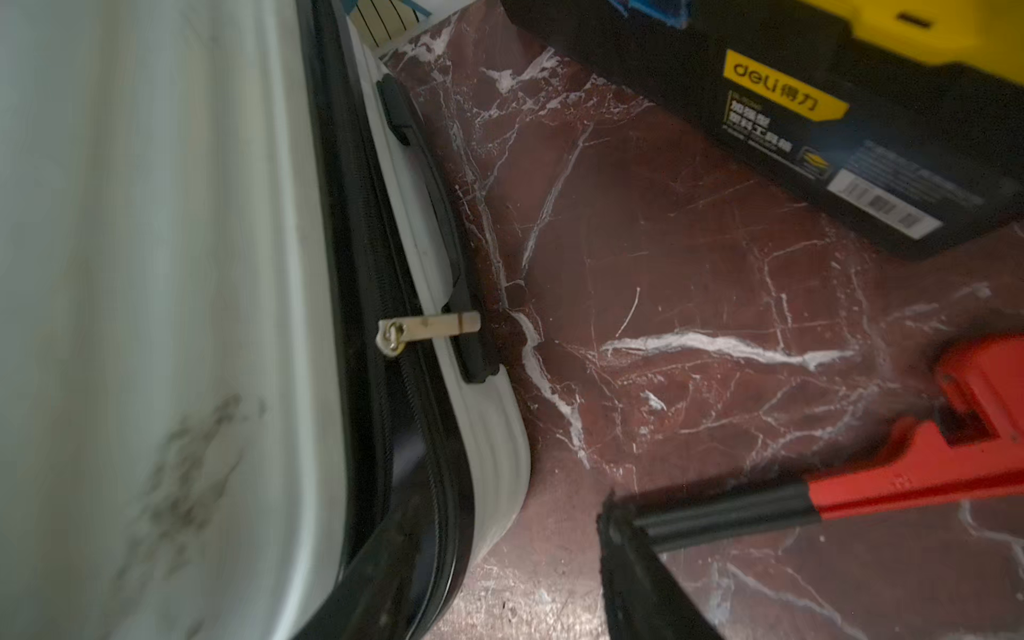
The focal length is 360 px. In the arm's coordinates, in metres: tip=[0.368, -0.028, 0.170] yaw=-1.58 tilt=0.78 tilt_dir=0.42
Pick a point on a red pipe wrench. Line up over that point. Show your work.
Red pipe wrench: at (913, 476)
Spot straight below the gripper: (598, 453)
Error right in the image ~ 0.145 m
Error up in the image ~ -0.001 m
Image right, in the arm's axes = (cos(yaw), sin(yaw)) = (cos(-1.58), sin(-1.58)) = (-0.009, -1.000)
Image up, in the arm's axes = (-sin(yaw), cos(yaw)) = (1.000, -0.009)
Move = error right * image right + error up * image up = 0.145 * (-0.009, -1.000) + (-0.001) * (1.000, -0.009) = (-0.002, -0.145) m
New position = tip + move = (0.368, -0.028) + (-0.002, -0.145) = (0.366, -0.173) m
Distance to move = sqrt((-0.002)**2 + (-0.145)**2) = 0.145 m
Lined up to begin with (within 0.02 m)? 0.145 >= 0.02, so no
